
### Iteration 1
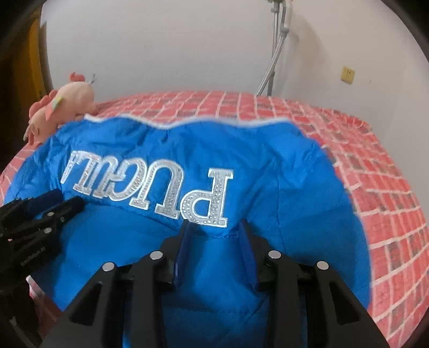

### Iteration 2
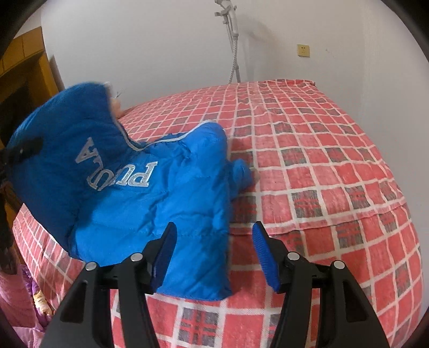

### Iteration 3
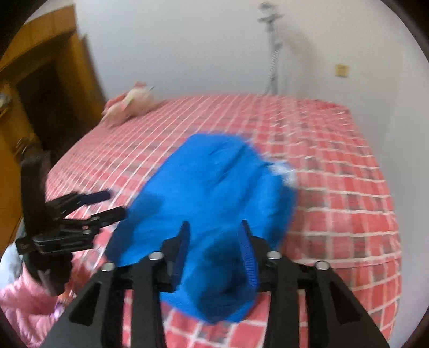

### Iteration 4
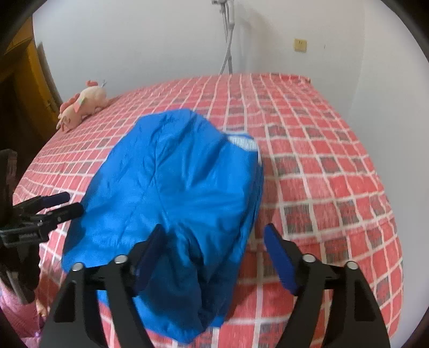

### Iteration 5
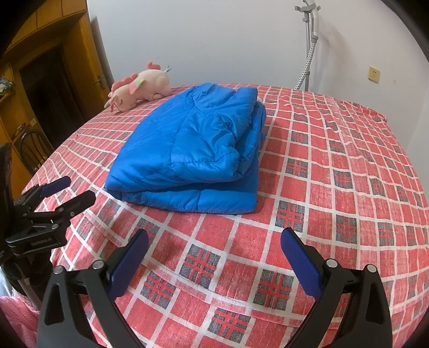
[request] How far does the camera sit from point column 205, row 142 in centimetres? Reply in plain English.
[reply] 17.9 cm from the camera.
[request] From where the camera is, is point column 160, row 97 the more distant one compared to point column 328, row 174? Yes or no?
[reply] yes
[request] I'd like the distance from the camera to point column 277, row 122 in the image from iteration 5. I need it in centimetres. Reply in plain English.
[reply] Somewhere near 37.5 cm.
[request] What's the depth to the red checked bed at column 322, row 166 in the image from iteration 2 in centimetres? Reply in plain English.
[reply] 23.7 cm, roughly.
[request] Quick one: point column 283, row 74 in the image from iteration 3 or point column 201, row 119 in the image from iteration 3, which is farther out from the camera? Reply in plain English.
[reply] It's point column 283, row 74 in the image from iteration 3.
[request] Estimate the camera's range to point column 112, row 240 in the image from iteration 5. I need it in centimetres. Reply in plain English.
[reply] 21.2 cm, roughly.
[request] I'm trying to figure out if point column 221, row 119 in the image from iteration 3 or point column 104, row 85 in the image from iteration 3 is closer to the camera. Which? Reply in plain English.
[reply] Point column 221, row 119 in the image from iteration 3 is nearer.
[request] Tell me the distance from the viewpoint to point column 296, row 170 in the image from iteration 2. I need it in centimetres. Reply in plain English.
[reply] The depth is 24.4 cm.
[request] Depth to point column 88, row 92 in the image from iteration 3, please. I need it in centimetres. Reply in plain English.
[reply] Estimated at 131.1 cm.
